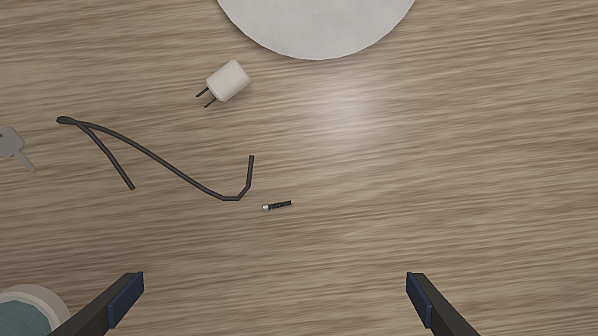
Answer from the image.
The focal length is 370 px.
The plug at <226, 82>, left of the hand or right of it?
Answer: For the plug at <226, 82>, it's left.
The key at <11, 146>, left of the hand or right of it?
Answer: For the key at <11, 146>, it's left.
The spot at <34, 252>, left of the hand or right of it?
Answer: For the spot at <34, 252>, it's left.
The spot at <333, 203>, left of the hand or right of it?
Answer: For the spot at <333, 203>, it's right.
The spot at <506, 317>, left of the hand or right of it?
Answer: For the spot at <506, 317>, it's right.
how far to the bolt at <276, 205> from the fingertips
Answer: Roughly 23.8 cm.
